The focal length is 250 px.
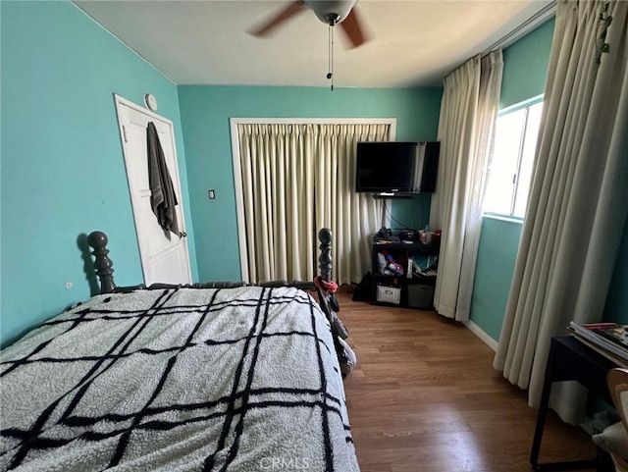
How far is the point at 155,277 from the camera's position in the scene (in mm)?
2305

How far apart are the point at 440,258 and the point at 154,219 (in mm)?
2911

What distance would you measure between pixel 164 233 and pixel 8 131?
4.65 ft

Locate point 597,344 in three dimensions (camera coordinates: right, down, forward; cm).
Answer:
(121, 47, 105)

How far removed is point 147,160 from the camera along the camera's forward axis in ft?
7.31

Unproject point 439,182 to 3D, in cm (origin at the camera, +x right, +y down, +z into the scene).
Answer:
(143, -62, 280)

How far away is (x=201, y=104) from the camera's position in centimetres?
283

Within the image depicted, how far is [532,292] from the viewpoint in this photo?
5.11ft

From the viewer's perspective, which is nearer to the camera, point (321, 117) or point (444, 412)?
point (444, 412)

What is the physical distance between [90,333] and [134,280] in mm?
984

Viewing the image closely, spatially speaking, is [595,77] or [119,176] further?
[119,176]

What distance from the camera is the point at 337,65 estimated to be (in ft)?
7.58

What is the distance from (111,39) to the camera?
5.91ft

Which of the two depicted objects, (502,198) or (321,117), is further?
(321,117)

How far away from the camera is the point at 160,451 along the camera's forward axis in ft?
2.01

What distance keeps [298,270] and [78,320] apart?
2.24 metres

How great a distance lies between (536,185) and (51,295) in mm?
2904

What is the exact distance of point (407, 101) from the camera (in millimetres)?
2961

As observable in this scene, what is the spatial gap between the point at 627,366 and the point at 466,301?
159cm

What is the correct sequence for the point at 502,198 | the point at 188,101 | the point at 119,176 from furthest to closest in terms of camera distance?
the point at 188,101 > the point at 502,198 > the point at 119,176

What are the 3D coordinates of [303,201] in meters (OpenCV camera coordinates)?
(-0.13, -0.44, 3.15)

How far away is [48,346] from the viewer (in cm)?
103

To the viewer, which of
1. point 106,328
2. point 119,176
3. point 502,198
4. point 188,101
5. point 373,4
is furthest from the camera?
point 188,101
